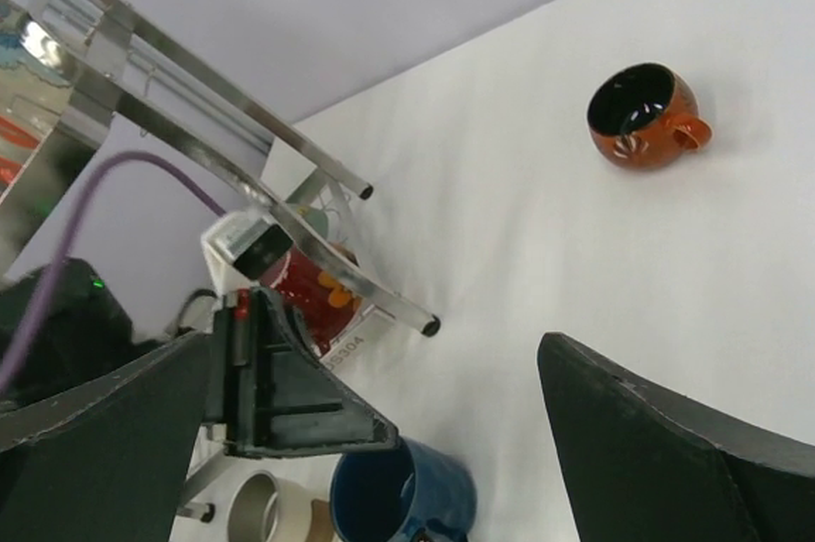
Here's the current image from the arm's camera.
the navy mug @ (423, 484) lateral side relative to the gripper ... Right.
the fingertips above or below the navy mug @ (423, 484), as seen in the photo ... Above.
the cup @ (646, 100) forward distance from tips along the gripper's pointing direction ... 335 mm.
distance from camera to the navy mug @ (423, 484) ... 396 mm.
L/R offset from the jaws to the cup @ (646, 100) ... Right by 229 mm.
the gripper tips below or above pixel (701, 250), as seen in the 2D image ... Below.
